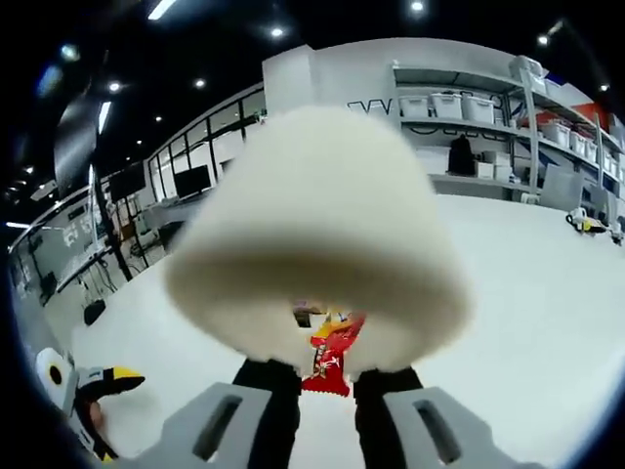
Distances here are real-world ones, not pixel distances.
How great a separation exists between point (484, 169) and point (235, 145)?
12.490 feet

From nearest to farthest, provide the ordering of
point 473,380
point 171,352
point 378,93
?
point 473,380
point 171,352
point 378,93

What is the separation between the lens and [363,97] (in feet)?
6.49

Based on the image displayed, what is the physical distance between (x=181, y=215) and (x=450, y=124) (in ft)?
10.26

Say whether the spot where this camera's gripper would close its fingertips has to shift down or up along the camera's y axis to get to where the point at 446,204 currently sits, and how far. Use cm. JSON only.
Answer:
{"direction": "up", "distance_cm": 21.3}

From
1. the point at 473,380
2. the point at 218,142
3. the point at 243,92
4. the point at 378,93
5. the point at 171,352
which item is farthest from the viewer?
the point at 218,142

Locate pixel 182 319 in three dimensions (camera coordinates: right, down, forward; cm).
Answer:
(-25.4, 13.1, 28.6)

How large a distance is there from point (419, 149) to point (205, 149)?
3908 millimetres

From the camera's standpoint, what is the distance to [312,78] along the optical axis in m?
1.86

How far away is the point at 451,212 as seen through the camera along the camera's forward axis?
0.60 meters

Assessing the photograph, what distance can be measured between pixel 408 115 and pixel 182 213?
269.6cm

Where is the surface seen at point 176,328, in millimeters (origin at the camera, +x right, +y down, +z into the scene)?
(-253, 142, 263)

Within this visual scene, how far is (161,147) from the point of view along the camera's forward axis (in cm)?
355.9

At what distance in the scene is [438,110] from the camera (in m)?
1.35

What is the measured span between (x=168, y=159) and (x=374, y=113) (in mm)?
4907

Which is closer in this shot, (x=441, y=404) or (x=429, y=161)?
(x=441, y=404)

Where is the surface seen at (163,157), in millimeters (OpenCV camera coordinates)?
(-4213, -2305, 3787)

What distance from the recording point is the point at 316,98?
6.589 feet

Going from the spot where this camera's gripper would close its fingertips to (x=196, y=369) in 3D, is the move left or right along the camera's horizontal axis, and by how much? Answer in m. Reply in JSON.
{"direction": "left", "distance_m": 0.179}

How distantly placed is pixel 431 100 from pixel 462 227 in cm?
170.2

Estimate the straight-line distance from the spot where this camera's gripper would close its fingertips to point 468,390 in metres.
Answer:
0.17

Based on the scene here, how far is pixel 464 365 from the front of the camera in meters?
0.16

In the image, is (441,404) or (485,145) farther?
(485,145)

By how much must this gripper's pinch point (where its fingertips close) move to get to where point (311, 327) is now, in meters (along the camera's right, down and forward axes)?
(-0.027, 0.039, 0.097)

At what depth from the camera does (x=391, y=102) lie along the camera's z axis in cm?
189.7

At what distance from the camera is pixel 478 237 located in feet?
1.37

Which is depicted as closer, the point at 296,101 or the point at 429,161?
the point at 429,161
